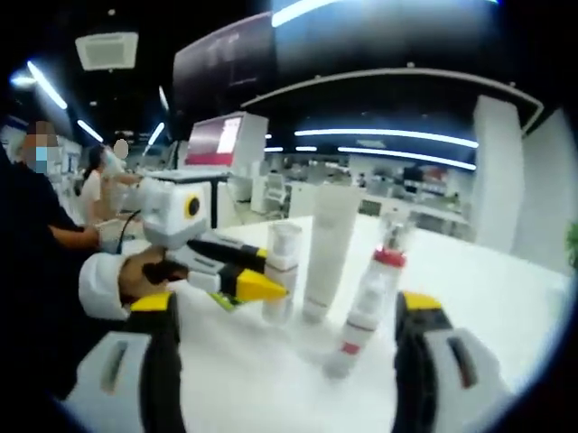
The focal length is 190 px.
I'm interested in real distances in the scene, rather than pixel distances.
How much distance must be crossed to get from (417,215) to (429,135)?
2.692 meters

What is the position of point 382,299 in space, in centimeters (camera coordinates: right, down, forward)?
(7.7, 6.8, 12.8)

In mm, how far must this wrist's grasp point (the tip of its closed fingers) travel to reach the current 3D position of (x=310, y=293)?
118

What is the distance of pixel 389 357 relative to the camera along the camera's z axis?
0.525 ft

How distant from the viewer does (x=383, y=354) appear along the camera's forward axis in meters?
0.167

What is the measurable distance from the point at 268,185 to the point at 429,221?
2.955m

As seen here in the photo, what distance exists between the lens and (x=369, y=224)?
0.893 meters

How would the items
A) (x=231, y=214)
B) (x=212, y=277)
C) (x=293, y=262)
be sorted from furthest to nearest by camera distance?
(x=231, y=214) → (x=293, y=262) → (x=212, y=277)

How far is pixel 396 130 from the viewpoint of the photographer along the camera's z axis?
3797 mm

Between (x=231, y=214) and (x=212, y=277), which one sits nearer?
(x=212, y=277)

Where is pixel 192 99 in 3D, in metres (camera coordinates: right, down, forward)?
(-0.434, -0.528, 0.677)

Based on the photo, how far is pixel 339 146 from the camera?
17.072 ft

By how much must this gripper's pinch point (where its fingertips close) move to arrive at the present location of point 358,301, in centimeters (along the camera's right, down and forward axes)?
(4.7, 1.6, 0.6)

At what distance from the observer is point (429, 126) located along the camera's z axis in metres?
2.942

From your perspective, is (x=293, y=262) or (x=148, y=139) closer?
(x=293, y=262)

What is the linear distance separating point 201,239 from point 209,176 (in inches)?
16.15

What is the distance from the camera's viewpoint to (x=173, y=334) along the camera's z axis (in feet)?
0.201

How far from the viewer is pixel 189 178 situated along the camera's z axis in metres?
0.498

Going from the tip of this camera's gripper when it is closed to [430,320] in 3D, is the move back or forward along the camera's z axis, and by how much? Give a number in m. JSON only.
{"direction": "back", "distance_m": 0.068}

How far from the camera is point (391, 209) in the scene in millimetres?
2178

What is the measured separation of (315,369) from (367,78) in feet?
11.121

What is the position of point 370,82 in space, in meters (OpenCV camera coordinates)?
(1.374, -2.170, 2.336)

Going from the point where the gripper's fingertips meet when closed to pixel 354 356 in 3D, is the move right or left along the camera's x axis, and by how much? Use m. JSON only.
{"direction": "right", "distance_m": 0.053}

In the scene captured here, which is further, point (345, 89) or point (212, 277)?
point (345, 89)

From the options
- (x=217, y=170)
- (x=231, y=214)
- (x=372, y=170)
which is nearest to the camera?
(x=217, y=170)

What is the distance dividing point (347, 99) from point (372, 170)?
2.433 metres

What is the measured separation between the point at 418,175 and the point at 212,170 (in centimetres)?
516.3
